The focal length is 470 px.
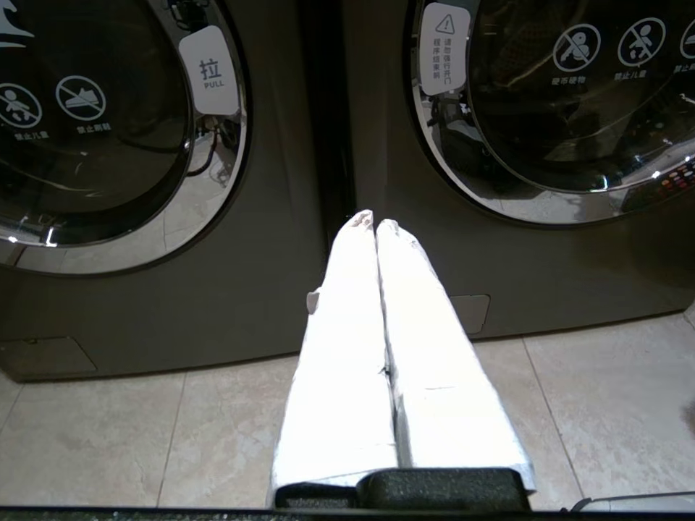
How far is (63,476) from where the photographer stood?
79.6cm

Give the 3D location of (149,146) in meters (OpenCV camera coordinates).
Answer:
(-0.254, -0.147, 0.598)

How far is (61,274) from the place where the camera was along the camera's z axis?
2.330 ft

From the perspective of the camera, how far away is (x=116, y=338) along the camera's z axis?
83.7cm

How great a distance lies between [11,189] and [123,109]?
0.214 m

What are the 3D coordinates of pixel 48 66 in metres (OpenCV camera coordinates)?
(-0.338, -0.220, 0.522)

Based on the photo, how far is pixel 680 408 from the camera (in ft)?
2.617

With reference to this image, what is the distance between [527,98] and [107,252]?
0.612 metres

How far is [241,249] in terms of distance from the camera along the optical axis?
0.726m

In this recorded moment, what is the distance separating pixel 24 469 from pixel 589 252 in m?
1.042

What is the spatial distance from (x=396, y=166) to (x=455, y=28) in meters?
0.182

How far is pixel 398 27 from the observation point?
522 mm

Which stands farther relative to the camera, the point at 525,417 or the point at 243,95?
the point at 525,417

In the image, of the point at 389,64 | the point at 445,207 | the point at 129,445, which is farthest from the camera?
the point at 129,445

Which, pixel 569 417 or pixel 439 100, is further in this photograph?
pixel 569 417

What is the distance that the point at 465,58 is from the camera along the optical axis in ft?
1.782

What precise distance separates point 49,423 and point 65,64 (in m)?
0.689

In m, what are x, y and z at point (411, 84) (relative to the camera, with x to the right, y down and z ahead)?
(0.076, -0.209, 0.561)

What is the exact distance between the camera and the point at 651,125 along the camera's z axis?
633 mm

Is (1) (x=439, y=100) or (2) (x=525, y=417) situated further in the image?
(2) (x=525, y=417)

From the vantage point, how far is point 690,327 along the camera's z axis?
2.985ft

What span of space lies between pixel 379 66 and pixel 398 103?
0.051 metres

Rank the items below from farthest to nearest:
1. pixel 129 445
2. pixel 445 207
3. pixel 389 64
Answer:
pixel 129 445 → pixel 445 207 → pixel 389 64
